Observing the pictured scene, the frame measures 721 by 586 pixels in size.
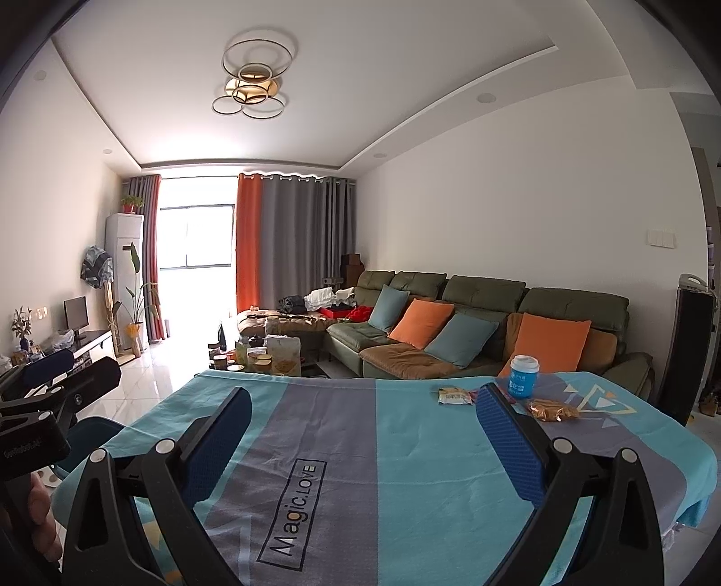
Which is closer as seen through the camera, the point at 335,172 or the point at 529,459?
the point at 529,459

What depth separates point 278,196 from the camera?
3682 mm

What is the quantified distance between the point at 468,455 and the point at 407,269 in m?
2.849

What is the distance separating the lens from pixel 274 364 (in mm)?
1255

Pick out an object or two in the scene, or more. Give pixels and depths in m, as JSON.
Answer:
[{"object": "golden wrapper", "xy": [554, 410], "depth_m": 0.364}, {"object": "cluttered coffee table", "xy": [266, 356], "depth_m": 1.262}, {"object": "white-yellow snack packet", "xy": [453, 396], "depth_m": 0.477}, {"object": "white lid", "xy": [525, 362], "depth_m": 0.459}]

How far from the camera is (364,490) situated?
260mm

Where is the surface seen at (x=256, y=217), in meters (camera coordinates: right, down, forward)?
(-1.516, -1.353, 3.569)

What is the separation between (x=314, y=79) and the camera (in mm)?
1556

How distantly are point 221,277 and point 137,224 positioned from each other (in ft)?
5.007

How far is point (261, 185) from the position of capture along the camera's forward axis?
11.654ft

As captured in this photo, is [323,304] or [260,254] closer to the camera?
[323,304]

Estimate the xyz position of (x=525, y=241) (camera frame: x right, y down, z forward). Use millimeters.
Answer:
(1183, -518, 1728)

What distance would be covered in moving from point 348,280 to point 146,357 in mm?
2937

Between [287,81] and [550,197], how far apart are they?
2.138 metres

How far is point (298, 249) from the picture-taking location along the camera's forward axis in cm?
392.9

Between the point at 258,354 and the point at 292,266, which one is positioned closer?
the point at 258,354

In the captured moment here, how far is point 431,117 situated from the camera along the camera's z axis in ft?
6.729

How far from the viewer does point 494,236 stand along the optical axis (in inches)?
77.89
